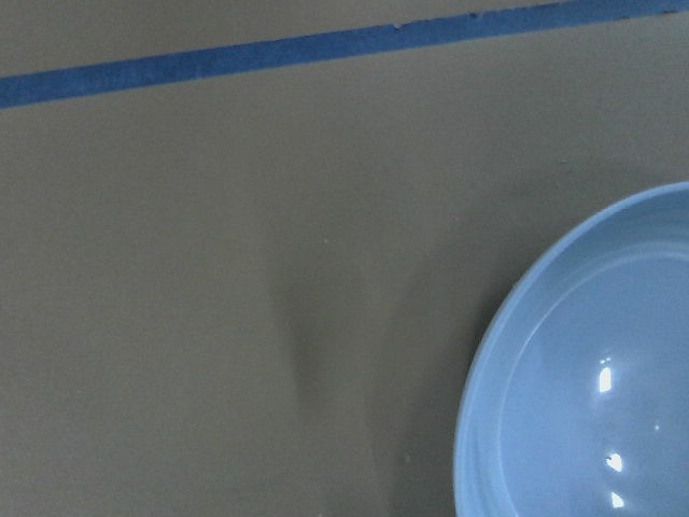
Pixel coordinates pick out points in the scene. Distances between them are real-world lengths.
- Distance, the point at (558, 39) to the point at (508, 469)?
- I get 17.0 cm.
- Work out how far the point at (148, 27) is from the camera's viewpoint.
- Estimated at 17.2 cm.
- What distance is the point at (296, 304) from the camera at?
- The depth is 18.6 cm.
- Please compute the straight-line distance between the point at (137, 219) and the point at (11, 156).
- Roughly 4.4 cm.
- Depth reading at the point at (508, 469)?
- Close to 19.2 cm.
- The point at (558, 39) — depth?
- The camera is 19.9 cm from the point at (558, 39).
